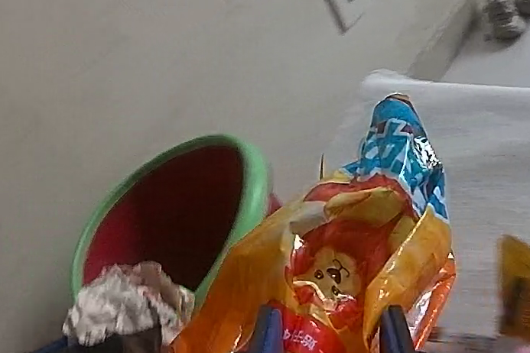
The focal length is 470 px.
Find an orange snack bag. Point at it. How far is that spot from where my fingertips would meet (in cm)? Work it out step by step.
Where the fingertips would meet: at (332, 336), depth ≈ 12.9 cm
Orange snack bag: at (363, 244), depth ≈ 13.4 cm
Forward = object depth − fingertip depth = 13.4 − 12.9 = 0.5 cm
Right of the fingertips ≈ 0.9 cm
Down from the fingertips ≈ -2.6 cm
Distance = √(forward² + right² + down²) = √(0.5² + 0.9² + (-2.6)²) = 2.8 cm
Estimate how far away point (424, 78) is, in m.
1.076
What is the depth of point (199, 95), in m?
0.659
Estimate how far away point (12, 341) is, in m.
0.523
